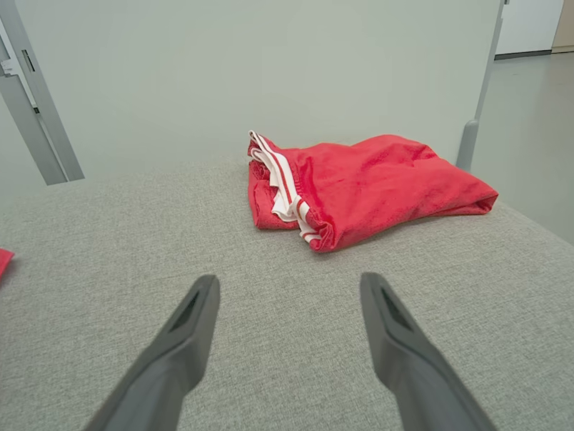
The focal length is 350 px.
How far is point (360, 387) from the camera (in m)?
0.20
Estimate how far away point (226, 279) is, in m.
0.26
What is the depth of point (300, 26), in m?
0.69
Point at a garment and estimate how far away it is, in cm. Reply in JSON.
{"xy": [338, 191], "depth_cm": 30.7}
